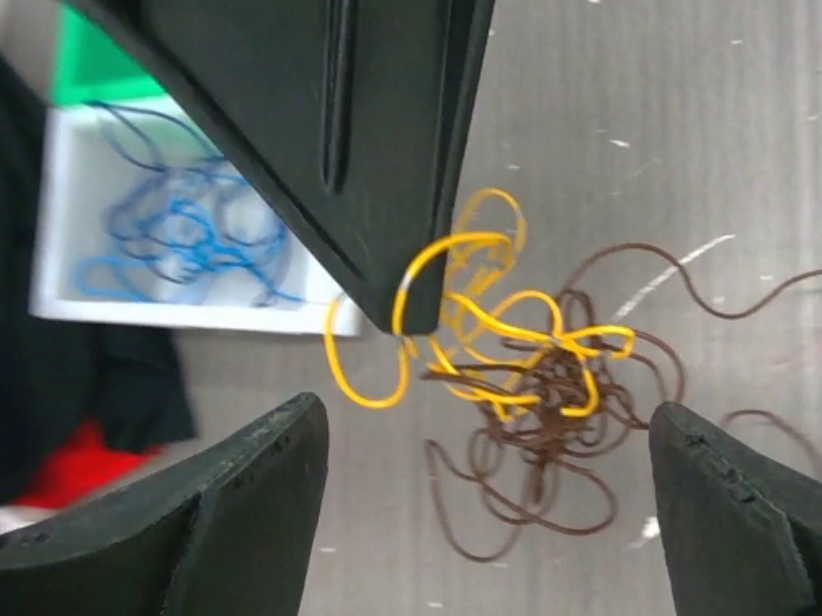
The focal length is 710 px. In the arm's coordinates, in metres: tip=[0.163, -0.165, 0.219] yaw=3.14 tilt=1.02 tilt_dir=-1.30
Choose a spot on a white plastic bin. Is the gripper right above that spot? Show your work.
White plastic bin: at (82, 291)
Going straight down, the gripper lands at: (666, 400)
Gap right in the image ~ -0.320 m
Gap up in the image ~ 0.063 m
Image right, in the arm's axes = (cos(yaw), sin(yaw)) = (cos(3.14), sin(3.14)) = (-1.000, 0.002)
Image up, in the arm's axes = (-sin(yaw), cos(yaw)) = (-0.002, -1.000)
Move = gap right * image right + gap up * image up = -0.320 * (-1.000, 0.002) + 0.063 * (-0.002, -1.000) = (0.320, -0.064) m
Target = tip + move = (0.163, -0.165) + (0.320, -0.064) = (0.483, -0.229) m
Distance to move = sqrt(0.320**2 + (-0.064)**2) = 0.326 m
Lined up (within 0.02 m)? 0.326 >= 0.02, so no
